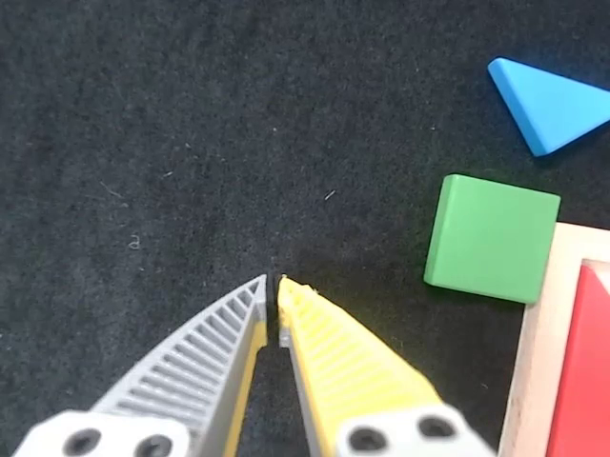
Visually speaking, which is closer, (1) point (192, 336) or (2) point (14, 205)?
(1) point (192, 336)

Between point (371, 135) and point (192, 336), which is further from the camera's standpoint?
point (371, 135)

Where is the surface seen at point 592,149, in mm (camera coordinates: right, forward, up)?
(100, 145, 25)

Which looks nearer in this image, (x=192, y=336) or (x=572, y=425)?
(x=192, y=336)

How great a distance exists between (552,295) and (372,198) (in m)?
0.064

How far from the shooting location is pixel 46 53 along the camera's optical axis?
14.1cm

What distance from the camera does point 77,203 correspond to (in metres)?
0.141

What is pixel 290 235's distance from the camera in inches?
5.62

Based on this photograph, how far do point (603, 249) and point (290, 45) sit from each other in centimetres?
12.1

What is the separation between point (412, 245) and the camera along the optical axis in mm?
144

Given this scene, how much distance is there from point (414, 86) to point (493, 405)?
10.9cm

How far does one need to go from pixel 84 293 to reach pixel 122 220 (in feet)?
0.088

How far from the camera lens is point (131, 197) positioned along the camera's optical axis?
0.141 metres

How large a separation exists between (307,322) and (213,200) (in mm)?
55

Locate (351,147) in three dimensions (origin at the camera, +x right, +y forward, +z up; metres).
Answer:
(0.019, 0.143, 0.025)

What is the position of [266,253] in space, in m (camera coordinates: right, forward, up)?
(-0.009, 0.142, -0.010)

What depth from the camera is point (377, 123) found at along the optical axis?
14.4 centimetres

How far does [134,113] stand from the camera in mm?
141

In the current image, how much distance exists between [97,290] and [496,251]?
0.127 metres

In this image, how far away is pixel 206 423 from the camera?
3.00 inches

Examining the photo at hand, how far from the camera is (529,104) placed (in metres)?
0.138
